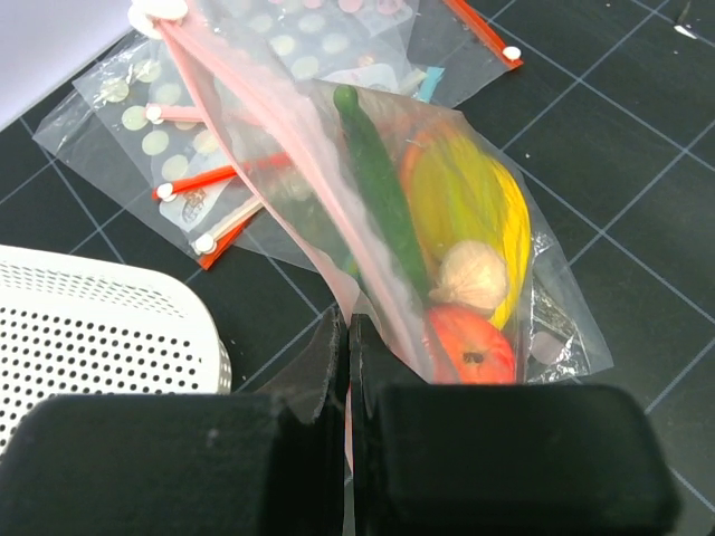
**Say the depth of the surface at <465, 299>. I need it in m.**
0.247 m.

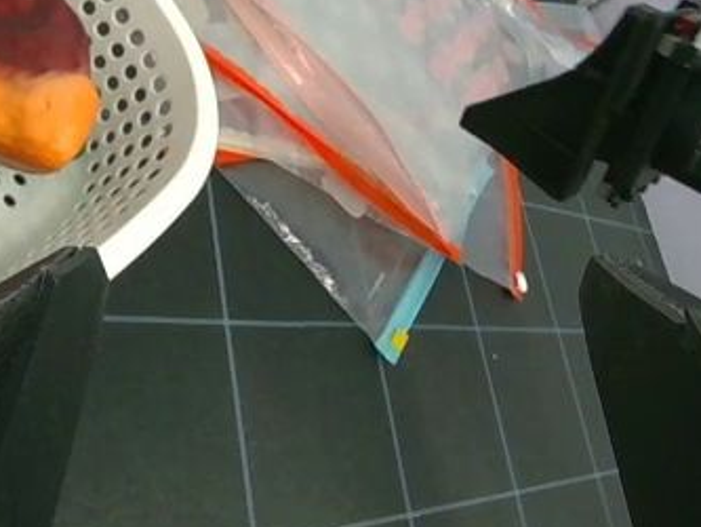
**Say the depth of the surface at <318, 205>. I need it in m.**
0.501 m.

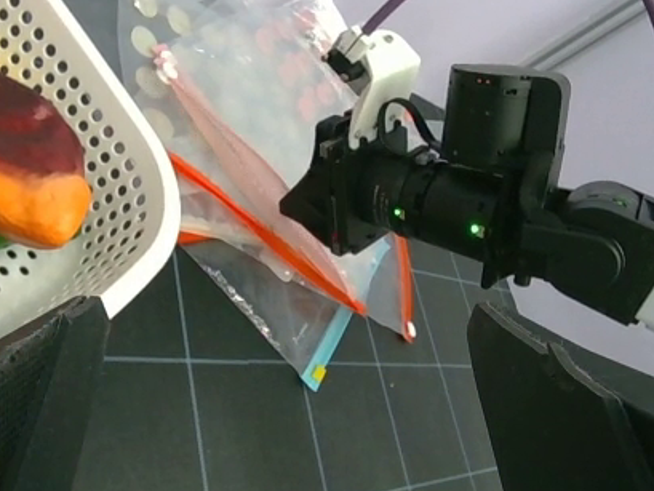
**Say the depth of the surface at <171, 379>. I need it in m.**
0.406 m.

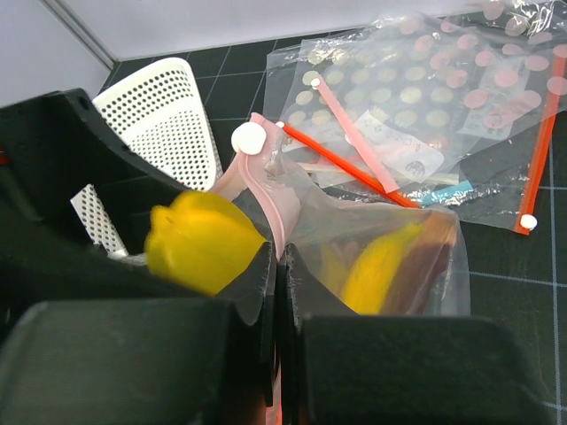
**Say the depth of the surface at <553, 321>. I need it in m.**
0.320 m.

